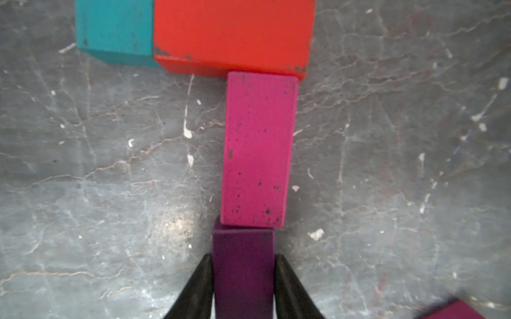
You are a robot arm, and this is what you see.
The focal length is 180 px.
Query: Where does the purple block near x=244, y=243 lie vertically with respect to the gripper's line of approach, according to the wrist camera? [meters] Tell me briefly.
Result: It's 0.021 meters up.
Query: Give the lateral move that would center the gripper on the teal block near x=114, y=26. [meters] Tell me briefly.
Result: Roughly 0.049 meters to the left for the teal block near x=114, y=26.
Query: Suppose you drive the end effector forward by 0.037 meters. Would you still come up short of the teal block near x=114, y=26?
Result: No.
Query: In a straight line, how far is the magenta block near x=258, y=149 from the fingertips? [meters] Tell me briefly.
Result: 0.059 meters from the fingertips.
Query: How should I move — left/right, up/down — so the gripper aims at the red block near x=233, y=33? [meters] Tell me briefly.
Result: Translate 0.005 meters to the left and 0.097 meters up.
Query: How far must the end effector move forward until its tips are level with the red block near x=233, y=33? [meters] Tell me briefly.
Result: 0.016 meters forward.
